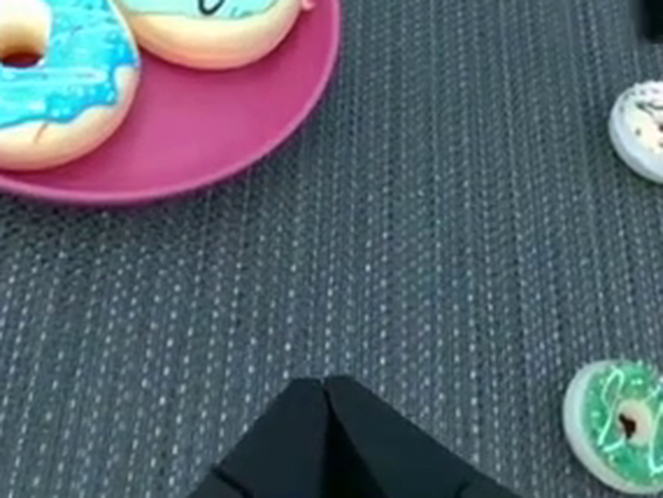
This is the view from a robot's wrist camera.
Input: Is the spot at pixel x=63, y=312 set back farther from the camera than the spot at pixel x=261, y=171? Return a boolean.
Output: False
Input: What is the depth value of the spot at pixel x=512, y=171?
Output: 34.2 cm.
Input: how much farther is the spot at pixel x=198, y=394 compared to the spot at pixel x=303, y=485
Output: 18.5 cm.
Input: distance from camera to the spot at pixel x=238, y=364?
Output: 26.5 cm.
